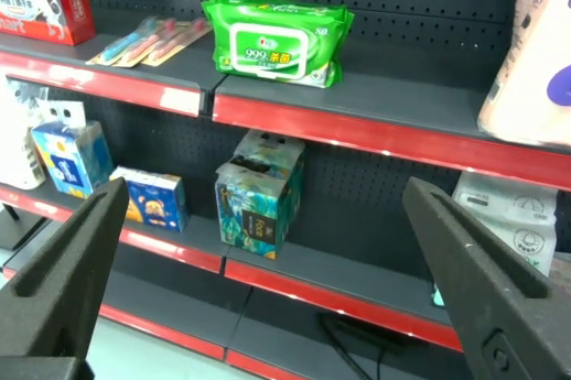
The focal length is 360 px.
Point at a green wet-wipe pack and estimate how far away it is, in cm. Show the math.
Pixel: (279, 39)
Edge pixels: (215, 39), (338, 47)
Span in pixels = sqrt((338 - 215)^2 + (47 - 39)^2) = 123 px
True span ≈ 17.8 cm
Distance from the camera = focal length * true span / span in pixels = 360 * 17.8 / 123 = 52.1 cm
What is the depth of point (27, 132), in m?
0.83
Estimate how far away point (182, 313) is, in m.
1.05
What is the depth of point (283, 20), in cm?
48.8
